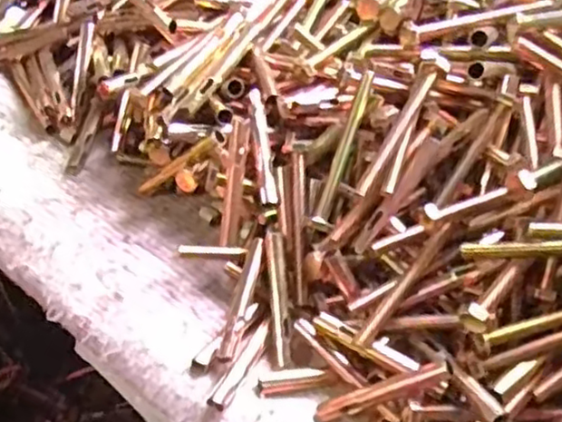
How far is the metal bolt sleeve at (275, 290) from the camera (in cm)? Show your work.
Opposite edges: (274, 232), (283, 367)
Physical size ≈ 8.6 cm
Size in the image = sqrt((283 - 274)^2 + (367 - 232)^2) = 135 px
Focal length ≈ 680 px
Depth = focal length * physical size / size in the image = 680 * 8.6 / 135 = 43.3 cm
